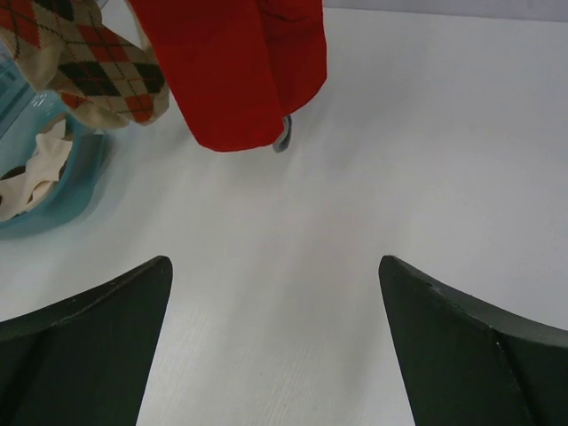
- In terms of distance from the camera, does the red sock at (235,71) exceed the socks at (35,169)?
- no
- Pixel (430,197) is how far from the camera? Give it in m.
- 0.404m
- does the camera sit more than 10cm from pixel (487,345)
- no
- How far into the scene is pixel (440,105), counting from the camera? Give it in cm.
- 45.7cm
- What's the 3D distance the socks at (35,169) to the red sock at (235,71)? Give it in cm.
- 45.6cm
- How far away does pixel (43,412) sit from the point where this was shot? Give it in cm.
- 6.9cm
